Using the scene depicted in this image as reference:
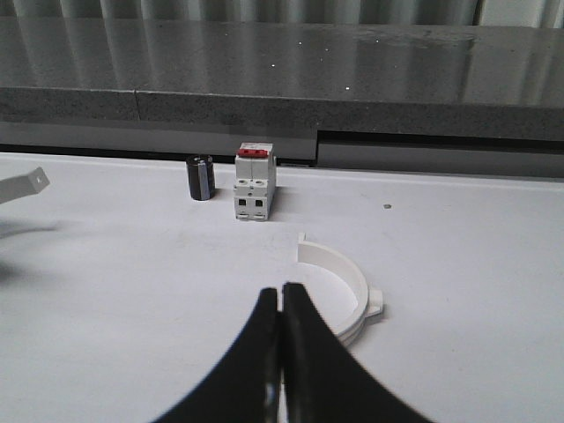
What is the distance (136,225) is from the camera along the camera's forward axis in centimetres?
45.9

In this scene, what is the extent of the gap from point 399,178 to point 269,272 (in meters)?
0.24

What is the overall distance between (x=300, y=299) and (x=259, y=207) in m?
0.35

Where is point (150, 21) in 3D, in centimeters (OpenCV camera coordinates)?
(-31.0, -43.3, 105.4)

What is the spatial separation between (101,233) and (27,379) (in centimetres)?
17.5

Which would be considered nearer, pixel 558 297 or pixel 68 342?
pixel 68 342

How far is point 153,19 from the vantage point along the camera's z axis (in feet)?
3.51

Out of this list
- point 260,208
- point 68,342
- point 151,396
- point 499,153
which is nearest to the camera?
point 151,396

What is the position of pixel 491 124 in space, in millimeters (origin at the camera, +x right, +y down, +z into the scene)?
(242, -87, 500)

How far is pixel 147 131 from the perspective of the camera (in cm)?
58.0

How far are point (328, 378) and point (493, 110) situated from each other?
497 millimetres

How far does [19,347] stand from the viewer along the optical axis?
0.32 metres

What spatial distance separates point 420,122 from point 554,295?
0.767 feet

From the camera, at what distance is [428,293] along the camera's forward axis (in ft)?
1.20

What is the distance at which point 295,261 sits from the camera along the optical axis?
15.95 inches

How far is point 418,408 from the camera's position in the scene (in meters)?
0.28

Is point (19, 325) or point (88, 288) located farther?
point (88, 288)

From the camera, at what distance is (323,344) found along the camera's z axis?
0.274 feet

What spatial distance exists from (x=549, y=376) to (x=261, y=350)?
0.967ft

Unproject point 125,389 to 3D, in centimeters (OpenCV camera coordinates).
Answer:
(-10.1, 12.4, 28.9)

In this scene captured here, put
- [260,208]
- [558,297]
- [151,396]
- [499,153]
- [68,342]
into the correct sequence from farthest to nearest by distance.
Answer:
[499,153]
[260,208]
[558,297]
[68,342]
[151,396]

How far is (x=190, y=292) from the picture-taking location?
1.210 feet

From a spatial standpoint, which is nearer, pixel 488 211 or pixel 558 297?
pixel 558 297
